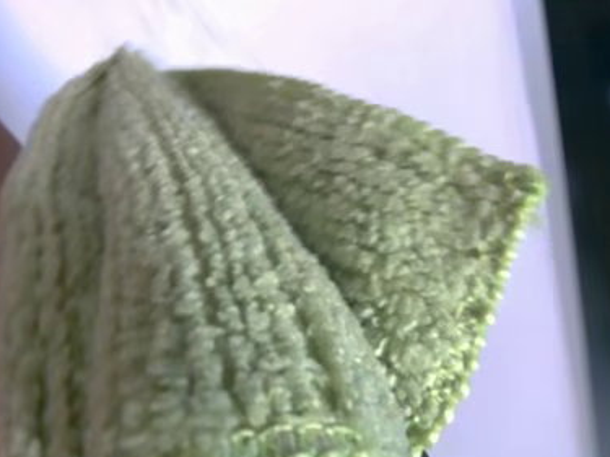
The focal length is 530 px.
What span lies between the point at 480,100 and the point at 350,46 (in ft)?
0.338

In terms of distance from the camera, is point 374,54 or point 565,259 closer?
point 374,54

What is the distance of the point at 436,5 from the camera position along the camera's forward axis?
0.343 metres

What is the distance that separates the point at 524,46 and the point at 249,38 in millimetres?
192

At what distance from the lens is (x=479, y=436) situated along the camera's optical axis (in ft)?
2.212

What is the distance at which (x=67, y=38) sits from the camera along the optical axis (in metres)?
0.381

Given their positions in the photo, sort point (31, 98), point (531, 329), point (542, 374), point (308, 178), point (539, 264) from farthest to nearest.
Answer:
point (542, 374) → point (531, 329) → point (539, 264) → point (31, 98) → point (308, 178)

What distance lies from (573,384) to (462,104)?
0.423 m

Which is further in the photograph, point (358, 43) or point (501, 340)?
point (501, 340)

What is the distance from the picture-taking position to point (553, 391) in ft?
2.014

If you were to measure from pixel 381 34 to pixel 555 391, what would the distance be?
0.489m

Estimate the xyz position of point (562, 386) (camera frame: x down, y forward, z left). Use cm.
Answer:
(19.1, 60.8, -31.1)

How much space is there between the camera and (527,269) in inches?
19.19

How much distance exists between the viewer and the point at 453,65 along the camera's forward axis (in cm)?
36.6

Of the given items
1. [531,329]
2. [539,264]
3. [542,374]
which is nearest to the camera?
[539,264]

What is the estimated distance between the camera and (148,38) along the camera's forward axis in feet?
1.236

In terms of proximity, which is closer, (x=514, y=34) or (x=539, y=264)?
(x=514, y=34)

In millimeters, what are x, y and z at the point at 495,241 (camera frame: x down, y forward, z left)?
(2, 90, -33)

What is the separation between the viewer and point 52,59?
388 mm

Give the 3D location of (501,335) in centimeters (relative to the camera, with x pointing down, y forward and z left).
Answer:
(11.5, 54.8, -21.2)

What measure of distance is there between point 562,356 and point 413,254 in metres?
0.582

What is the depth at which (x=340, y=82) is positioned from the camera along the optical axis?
0.379m

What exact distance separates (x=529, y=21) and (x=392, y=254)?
0.334 m
